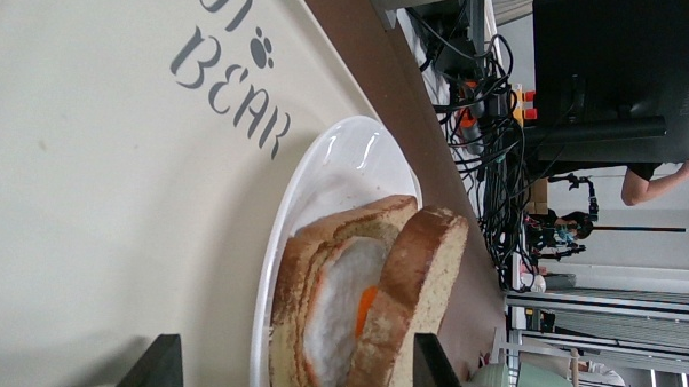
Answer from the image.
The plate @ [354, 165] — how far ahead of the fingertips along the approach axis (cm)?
about 10.8 centimetres
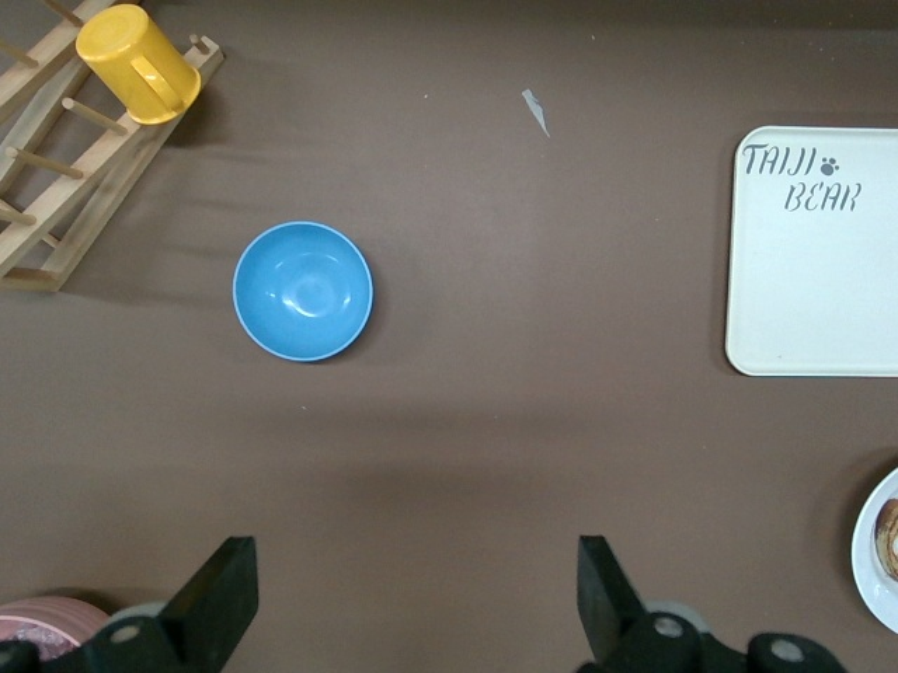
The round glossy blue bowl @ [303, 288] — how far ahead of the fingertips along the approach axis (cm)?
about 40.5 centimetres
